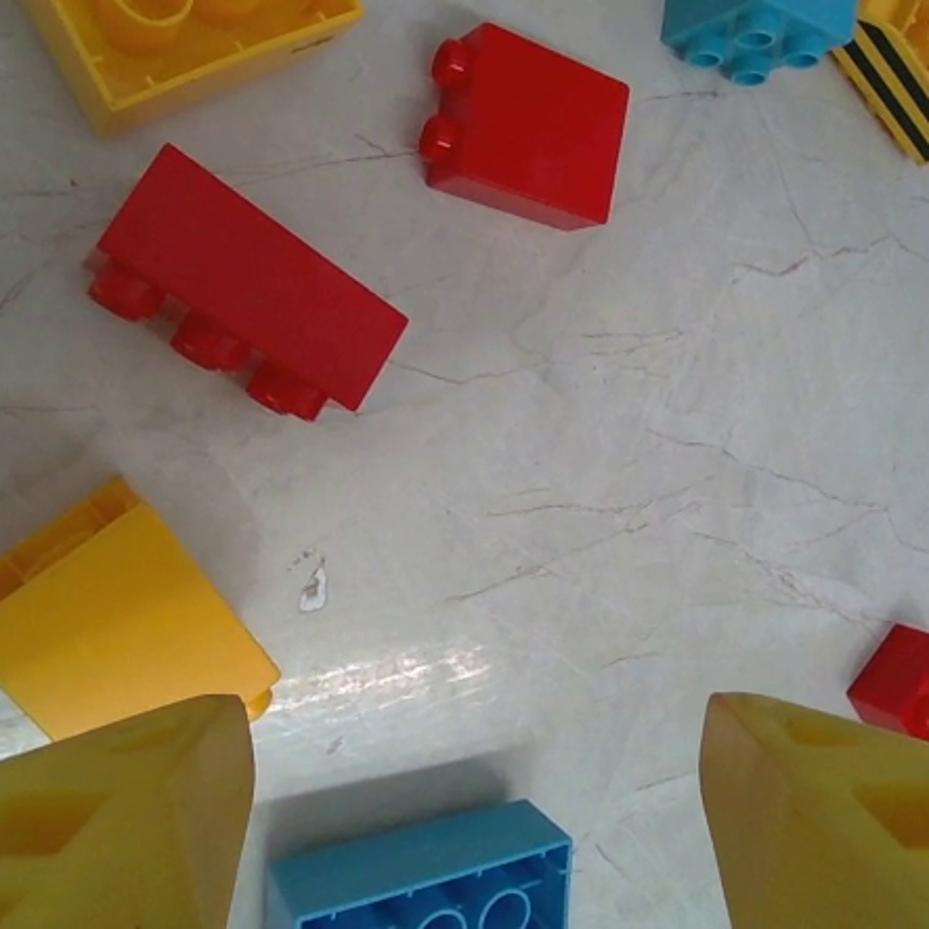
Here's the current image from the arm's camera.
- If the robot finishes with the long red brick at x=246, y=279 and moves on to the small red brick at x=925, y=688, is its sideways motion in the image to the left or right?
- right
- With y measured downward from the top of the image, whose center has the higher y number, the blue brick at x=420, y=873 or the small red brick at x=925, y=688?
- the blue brick
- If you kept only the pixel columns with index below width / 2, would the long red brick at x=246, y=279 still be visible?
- yes
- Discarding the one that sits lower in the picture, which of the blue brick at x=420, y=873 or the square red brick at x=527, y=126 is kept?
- the square red brick
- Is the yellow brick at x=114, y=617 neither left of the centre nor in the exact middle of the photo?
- no
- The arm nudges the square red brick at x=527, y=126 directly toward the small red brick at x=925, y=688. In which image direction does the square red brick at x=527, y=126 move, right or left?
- right
